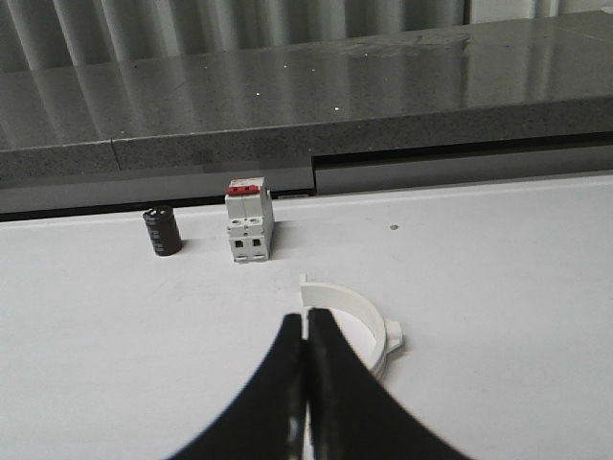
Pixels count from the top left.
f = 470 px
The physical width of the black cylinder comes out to 2.8 centimetres.
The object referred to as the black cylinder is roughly 5.2 centimetres long.
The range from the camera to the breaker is 45.6 centimetres.
